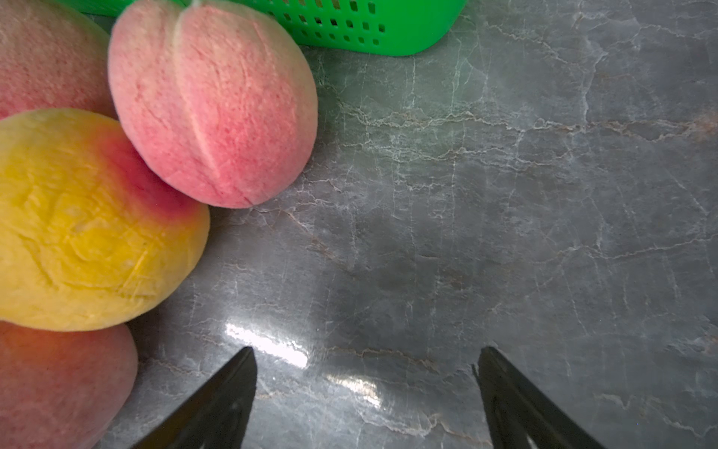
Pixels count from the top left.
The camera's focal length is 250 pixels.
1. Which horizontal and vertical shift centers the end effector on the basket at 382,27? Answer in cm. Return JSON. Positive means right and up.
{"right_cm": 0.8, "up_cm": 11.0}
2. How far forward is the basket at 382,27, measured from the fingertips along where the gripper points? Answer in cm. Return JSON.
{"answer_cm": 7.9}
